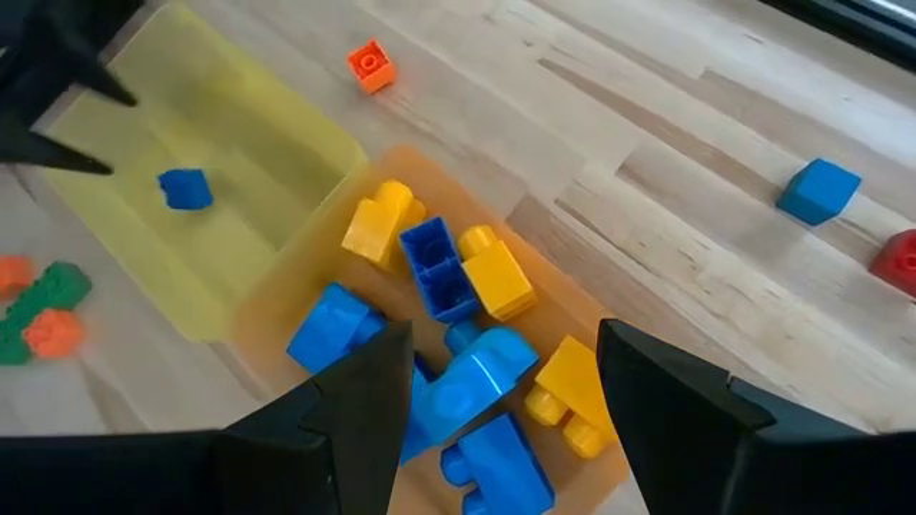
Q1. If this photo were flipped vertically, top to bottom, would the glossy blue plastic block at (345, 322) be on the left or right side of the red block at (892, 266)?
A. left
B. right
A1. A. left

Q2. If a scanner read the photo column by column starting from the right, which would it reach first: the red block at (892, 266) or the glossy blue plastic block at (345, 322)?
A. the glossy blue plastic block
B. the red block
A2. B. the red block

